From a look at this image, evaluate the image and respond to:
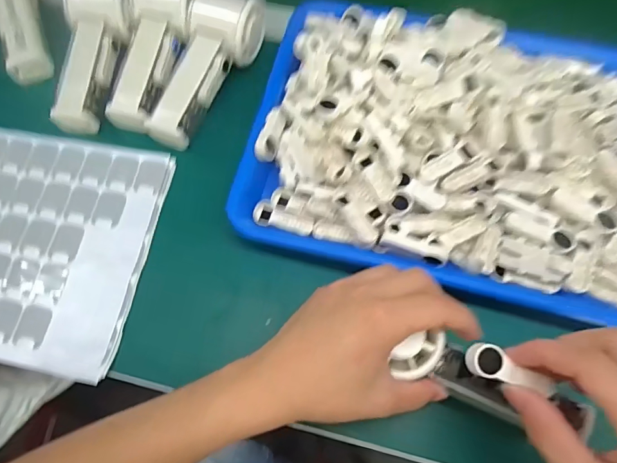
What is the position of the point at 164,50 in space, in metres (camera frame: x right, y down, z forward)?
(-0.135, -0.166, 0.391)

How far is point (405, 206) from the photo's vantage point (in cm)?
34.7

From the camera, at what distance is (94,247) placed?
34.2cm

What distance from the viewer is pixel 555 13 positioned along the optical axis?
71.1 centimetres

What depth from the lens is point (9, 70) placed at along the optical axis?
38.6cm

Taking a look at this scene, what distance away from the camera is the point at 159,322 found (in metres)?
0.330

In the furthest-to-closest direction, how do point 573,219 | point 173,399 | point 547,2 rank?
point 547,2 → point 573,219 → point 173,399

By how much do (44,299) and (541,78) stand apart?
1.482ft

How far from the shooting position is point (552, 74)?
1.309 ft

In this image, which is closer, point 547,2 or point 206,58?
point 206,58

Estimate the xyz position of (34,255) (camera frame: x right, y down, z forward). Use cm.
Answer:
(-23.2, 2.0, 33.4)

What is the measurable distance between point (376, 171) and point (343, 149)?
3.3 centimetres

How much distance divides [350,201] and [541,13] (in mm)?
578

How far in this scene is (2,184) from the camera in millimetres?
359

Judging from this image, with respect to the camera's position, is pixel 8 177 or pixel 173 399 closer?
pixel 173 399

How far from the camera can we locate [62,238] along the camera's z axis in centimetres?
34.3

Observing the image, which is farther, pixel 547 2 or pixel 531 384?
pixel 547 2

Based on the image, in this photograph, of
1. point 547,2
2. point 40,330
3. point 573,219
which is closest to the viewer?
point 40,330

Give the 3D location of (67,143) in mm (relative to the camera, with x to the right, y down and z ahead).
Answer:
(-224, -81, 377)

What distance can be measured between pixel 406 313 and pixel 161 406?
0.156 m

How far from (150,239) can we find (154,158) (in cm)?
7.9

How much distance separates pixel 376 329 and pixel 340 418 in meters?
0.056

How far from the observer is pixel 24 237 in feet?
1.115
